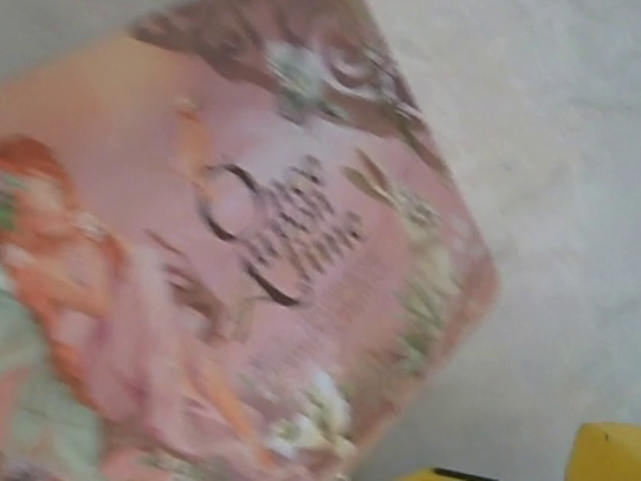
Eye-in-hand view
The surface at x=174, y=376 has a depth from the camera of 0.203 m.
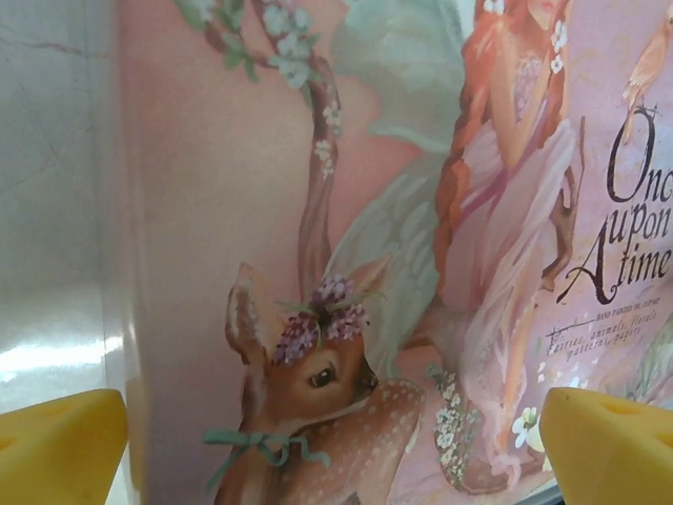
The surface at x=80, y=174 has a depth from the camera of 0.117 m.
